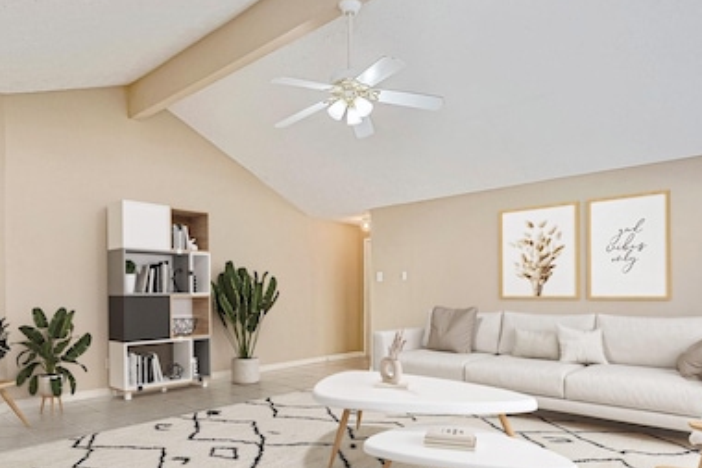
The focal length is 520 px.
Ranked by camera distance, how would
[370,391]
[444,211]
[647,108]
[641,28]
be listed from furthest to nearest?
[444,211] > [647,108] > [641,28] > [370,391]

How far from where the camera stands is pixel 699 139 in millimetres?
4398

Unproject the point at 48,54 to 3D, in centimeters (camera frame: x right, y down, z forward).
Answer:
(-224, -130, 393)

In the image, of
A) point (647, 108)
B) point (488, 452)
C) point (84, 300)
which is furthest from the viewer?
point (84, 300)

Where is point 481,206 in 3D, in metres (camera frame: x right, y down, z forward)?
(1.45, -0.28, 5.93)

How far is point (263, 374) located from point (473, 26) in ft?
14.8

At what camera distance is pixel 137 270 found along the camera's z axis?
205 inches

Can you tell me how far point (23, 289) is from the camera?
4.54m

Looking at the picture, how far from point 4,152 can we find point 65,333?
167 centimetres

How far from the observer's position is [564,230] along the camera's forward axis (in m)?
5.28

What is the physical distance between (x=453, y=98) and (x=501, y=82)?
0.45 m

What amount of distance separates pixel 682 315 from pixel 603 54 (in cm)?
236

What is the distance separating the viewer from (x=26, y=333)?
413 centimetres

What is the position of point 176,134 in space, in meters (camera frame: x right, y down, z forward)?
(-2.02, -1.11, 6.05)

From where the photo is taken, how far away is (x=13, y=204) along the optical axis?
456 centimetres

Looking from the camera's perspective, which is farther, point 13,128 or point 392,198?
point 392,198

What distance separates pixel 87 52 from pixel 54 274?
2047mm

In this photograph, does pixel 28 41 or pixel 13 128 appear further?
pixel 13 128

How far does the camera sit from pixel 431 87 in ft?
15.0

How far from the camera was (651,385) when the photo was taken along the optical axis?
3.55 meters

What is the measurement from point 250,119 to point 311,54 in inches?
58.8

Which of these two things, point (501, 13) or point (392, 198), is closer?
point (501, 13)

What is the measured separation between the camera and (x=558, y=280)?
529cm
